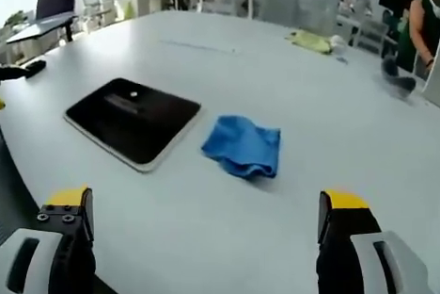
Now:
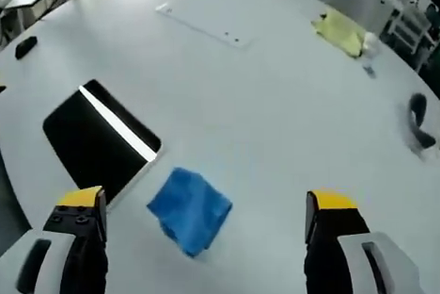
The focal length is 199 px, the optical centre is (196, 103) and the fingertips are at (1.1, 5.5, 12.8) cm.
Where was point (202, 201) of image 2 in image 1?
[254, 133]
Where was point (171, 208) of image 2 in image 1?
[226, 145]
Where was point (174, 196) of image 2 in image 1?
[226, 135]
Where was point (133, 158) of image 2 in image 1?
[174, 121]
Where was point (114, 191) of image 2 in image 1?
[159, 146]
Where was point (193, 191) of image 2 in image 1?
[242, 128]
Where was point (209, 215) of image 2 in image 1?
[265, 142]
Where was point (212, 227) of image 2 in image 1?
[272, 148]
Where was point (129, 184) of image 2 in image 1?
[174, 139]
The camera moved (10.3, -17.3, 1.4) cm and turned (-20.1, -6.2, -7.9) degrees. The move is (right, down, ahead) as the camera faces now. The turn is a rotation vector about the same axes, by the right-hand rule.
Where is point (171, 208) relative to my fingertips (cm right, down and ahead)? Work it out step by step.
Match in image 1: (226, 145)
Lens distortion: too large to triangulate
Depth ≈ 24.7 cm
Right of the camera ≈ -3.5 cm
Down from the camera ≈ 14.6 cm
From the fingertips = (right, down, depth) - fingertips = (-3.5, 14.6, 24.7) - (1.1, 5.5, 12.8) = (-4.6, 9.1, 11.9) cm
Between the fingers? no
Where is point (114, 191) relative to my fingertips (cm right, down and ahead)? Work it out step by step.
Match in image 1: (159, 146)
Lens distortion: too large to triangulate
Depth ≈ 26.1 cm
Right of the camera ≈ -12.5 cm
Down from the camera ≈ 13.4 cm
From the fingertips = (right, down, depth) - fingertips = (-12.5, 13.4, 26.1) - (1.1, 5.5, 12.8) = (-13.6, 7.9, 13.3) cm
Between the fingers? no
